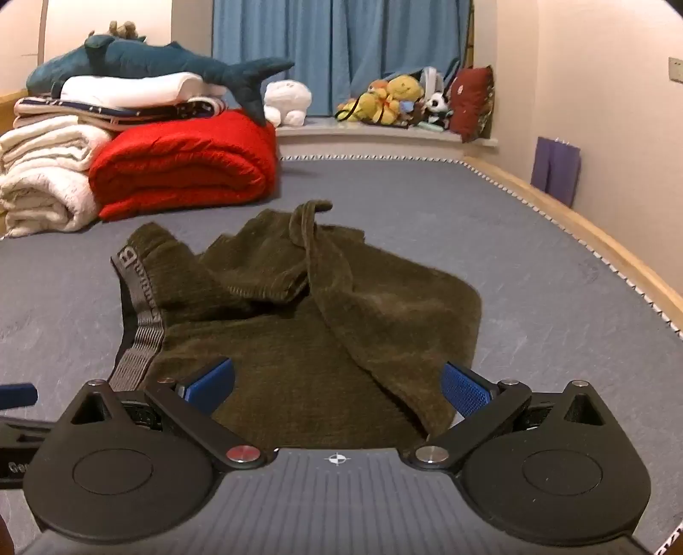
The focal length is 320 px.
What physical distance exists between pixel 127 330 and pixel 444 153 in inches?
54.53

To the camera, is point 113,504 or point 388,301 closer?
point 113,504

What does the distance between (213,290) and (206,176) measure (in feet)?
1.65

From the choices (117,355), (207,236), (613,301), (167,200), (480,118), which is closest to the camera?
(117,355)

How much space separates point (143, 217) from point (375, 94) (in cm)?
115.7

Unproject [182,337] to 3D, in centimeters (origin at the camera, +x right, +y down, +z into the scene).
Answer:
(-20.5, 6.6, 37.8)

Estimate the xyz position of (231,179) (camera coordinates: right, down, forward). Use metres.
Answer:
(-0.286, -0.284, 0.780)

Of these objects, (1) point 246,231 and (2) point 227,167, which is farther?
(2) point 227,167

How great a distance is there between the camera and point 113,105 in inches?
26.94

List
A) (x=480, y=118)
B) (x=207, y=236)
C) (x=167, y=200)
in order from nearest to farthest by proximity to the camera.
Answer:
(x=207, y=236) < (x=167, y=200) < (x=480, y=118)

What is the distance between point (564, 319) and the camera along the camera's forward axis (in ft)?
1.41

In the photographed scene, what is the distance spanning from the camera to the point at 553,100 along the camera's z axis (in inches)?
40.72

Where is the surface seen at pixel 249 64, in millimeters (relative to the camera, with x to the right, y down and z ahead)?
(-269, -660, 759)

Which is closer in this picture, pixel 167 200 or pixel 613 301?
pixel 613 301

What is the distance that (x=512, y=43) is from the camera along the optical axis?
3.250ft

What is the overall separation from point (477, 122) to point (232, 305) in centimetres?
132.4

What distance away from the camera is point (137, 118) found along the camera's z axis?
0.73 metres

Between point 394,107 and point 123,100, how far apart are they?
1.14 m

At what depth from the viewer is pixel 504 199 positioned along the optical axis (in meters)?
0.93

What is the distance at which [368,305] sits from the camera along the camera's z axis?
394mm

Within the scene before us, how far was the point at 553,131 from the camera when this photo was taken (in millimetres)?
1092

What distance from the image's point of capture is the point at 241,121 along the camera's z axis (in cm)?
83.1

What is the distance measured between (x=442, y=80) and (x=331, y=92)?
65.0cm
